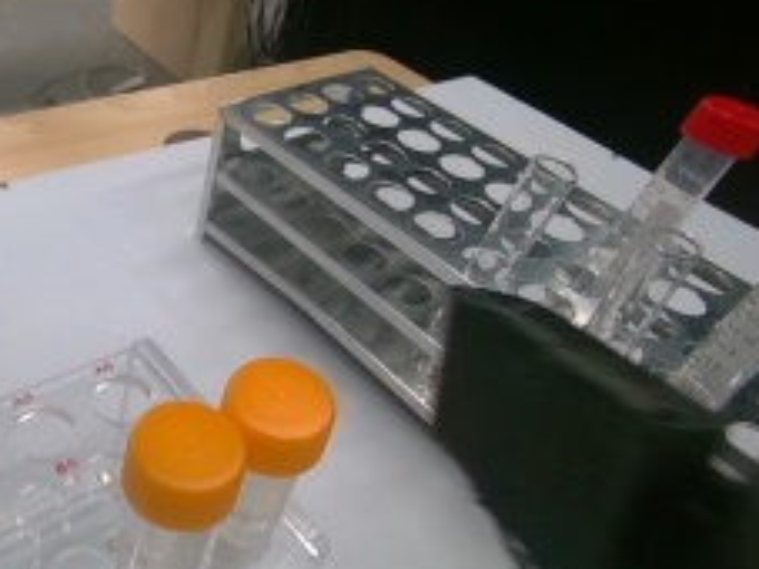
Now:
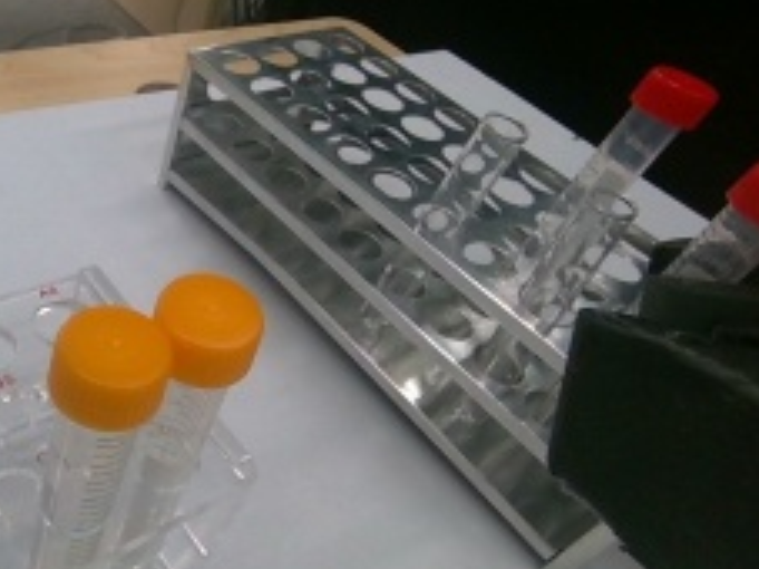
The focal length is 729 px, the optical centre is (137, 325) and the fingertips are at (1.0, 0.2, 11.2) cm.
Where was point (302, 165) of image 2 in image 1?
[341, 212]
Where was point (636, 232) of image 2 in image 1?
[702, 263]
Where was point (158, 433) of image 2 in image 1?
[232, 520]
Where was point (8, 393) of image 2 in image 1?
[71, 477]
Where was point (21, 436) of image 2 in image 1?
[87, 520]
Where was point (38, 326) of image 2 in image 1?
[96, 404]
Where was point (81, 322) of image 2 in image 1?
[153, 421]
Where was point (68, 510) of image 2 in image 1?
out of view
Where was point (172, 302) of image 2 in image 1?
[240, 390]
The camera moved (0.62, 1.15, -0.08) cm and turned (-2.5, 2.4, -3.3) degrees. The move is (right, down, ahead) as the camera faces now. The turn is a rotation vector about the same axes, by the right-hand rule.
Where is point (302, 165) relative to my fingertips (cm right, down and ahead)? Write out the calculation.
In image 1: (341, 212)
Lens distortion: small
With the camera's turn undone = (341, 212) rotated by (2.5, -2.4, 3.3) degrees = (317, 192)
Disparity in y = 192 - 165 = 27 px
Pixels from centre = 192 - 325 = -133 px
Depth = (focal length × move down - pixels from centre × move ahead) / disparity = (729 × 1.15 - (-133) × (-0.08)) / 27 = (838.35 - 10.64) / 27 = 827.71 / 27 = 30.7 cm
Right of the camera = (x - centre x) × depth / focal length = (302 - 137) × 30.7 / 729 = 6.9 cm
Down from the camera = (y - centre y) × depth / focal length = (165 - 325) × 30.7 / 729 = -6.7 cm
From the fingertips = (right, down, depth) - fingertips = (6.9, -6.7, 30.7) - (1.0, 0.2, 11.2) = (5.9, -6.9, 19.5) cm
Between the fingers? no
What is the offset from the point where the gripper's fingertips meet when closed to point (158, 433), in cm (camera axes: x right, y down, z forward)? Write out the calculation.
In image 1: (232, 520)
Lens distortion: small
With the camera's turn undone = (232, 520) rotated by (2.5, -2.4, 3.3) degrees = (190, 490)
Disparity in y = 490 - 433 = 57 px
Pixels from centre = 490 - 325 = 165 px
Depth = (focal length × move down - pixels from centre × move ahead) / disparity = (729 × 1.15 - 165 × (-0.08)) / 57 = (838.35 - (-13.2)) / 57 = 851.55 / 57 = 14.9 cm
Right of the camera = (x - centre x) × depth / focal length = (158 - 137) × 14.9 / 729 = 0.4 cm
Down from the camera = (y - centre y) × depth / focal length = (433 - 325) × 14.9 / 729 = 2.2 cm
From the fingertips = (right, down, depth) - fingertips = (0.4, 2.2, 14.9) - (1.0, 0.2, 11.2) = (-0.6, 2.0, 3.7) cm
Between the fingers? no
